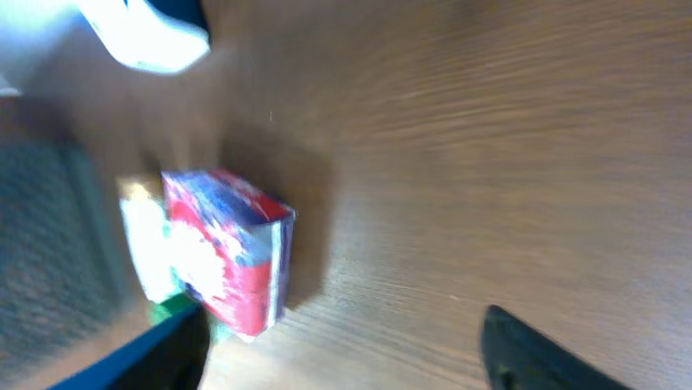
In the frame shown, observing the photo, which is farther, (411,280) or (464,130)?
(411,280)

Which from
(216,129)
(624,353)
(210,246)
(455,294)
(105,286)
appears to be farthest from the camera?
(105,286)

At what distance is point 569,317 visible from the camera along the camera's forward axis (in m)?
0.190

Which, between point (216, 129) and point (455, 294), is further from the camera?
point (216, 129)

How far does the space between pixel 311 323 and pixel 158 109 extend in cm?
31.9

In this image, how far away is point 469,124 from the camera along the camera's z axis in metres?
0.200

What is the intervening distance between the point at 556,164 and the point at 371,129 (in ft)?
0.375

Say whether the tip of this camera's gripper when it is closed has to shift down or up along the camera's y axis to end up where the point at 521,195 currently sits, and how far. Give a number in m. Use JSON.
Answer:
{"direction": "up", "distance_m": 0.034}

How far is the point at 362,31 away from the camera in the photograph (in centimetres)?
22.9

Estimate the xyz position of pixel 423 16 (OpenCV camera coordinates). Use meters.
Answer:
(0.047, -0.102, 0.202)

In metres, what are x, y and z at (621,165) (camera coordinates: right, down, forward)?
(0.129, -0.013, 0.161)

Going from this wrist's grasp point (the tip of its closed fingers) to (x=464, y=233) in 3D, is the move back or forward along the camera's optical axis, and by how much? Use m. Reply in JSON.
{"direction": "forward", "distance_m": 0.123}

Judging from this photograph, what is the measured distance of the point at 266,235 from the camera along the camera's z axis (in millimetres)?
288

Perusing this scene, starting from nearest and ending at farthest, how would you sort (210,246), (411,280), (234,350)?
(411,280), (210,246), (234,350)

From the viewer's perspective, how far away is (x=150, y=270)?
1.478 feet

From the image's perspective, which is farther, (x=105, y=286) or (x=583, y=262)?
(x=105, y=286)

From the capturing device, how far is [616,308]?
0.575 ft

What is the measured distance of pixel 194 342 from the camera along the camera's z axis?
8.6 centimetres

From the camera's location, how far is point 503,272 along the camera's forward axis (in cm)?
20.7

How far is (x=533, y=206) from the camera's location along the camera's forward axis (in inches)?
7.43

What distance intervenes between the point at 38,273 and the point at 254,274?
49.8 centimetres

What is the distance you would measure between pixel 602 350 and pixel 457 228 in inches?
3.80

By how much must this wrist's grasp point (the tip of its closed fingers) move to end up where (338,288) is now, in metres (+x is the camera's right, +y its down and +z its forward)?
(-0.003, 0.047, 0.207)

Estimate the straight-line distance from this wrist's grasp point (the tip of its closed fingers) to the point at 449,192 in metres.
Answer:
0.144

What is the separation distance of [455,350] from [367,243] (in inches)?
3.79

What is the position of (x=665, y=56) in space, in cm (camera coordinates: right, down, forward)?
(13.3, -5.6, 14.4)

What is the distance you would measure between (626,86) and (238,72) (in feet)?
0.928
